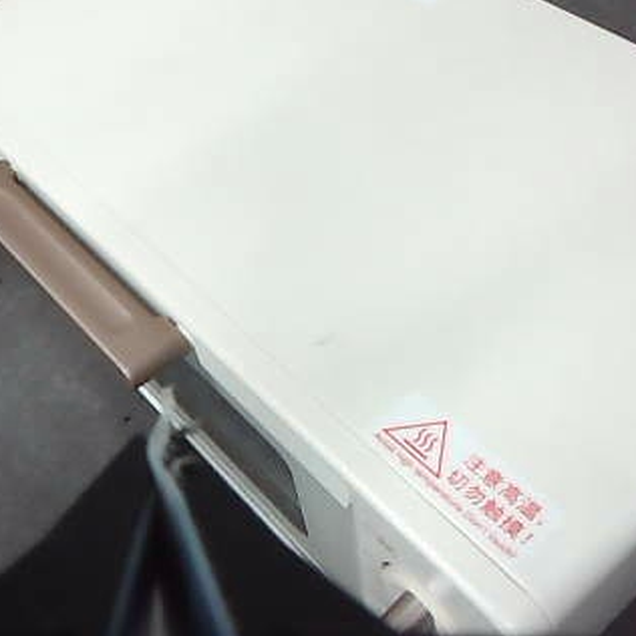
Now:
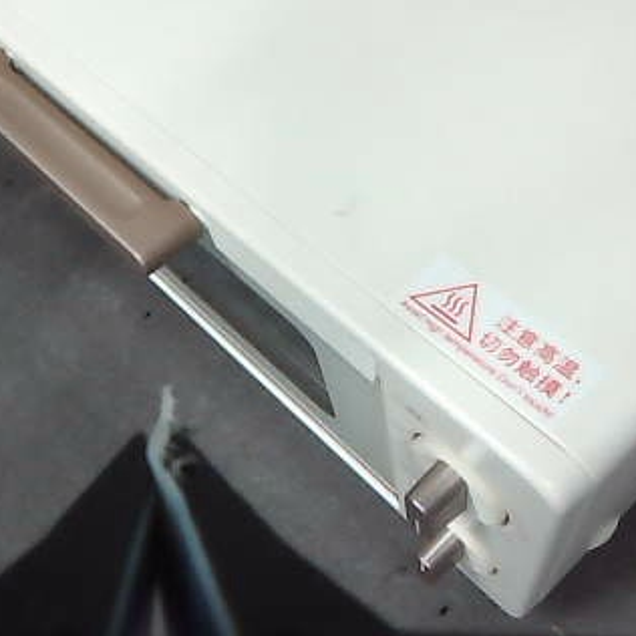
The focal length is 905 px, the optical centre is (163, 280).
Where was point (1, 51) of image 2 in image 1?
[5, 164]
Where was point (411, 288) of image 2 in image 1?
[384, 421]
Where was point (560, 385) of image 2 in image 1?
[523, 526]
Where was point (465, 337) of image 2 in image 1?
[434, 472]
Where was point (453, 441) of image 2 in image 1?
[421, 574]
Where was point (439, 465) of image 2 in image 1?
[407, 596]
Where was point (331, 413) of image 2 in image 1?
[304, 532]
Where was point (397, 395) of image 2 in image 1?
[368, 524]
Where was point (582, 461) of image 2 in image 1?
[543, 603]
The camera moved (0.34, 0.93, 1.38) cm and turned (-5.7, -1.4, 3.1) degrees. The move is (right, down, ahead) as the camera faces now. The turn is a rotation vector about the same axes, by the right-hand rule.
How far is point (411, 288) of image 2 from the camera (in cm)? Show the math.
In image 1: (384, 421)
Lens distortion: small
Corrected for the turn = (384, 421) rotated by (5.7, 1.4, -3.1) degrees = (410, 318)
Shift in y = 318 − 288 = 30 px
Pixels from centre = 318 − 280 = 38 px
Depth = (focal length × move down − pixels from centre × move ahead) ÷ shift = (905 × 0.93 − 38 × 1.38) ÷ 30 = (841.65 − 52.44) ÷ 30 = 789.21 ÷ 30 = 26.3 cm
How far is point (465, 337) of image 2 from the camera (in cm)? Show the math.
In image 1: (434, 472)
Lens distortion: small
Corrected for the turn = (434, 472) rotated by (5.7, 1.4, -3.1) degrees = (461, 365)
Shift in y = 365 − 337 = 28 px
Pixels from centre = 365 − 280 = 85 px
Depth = (focal length × move down − pixels from centre × move ahead) ÷ shift = (905 × 0.93 − 85 × 1.38) ÷ 28 = (841.65 − 117.3) ÷ 28 = 724.35 ÷ 28 = 25.9 cm
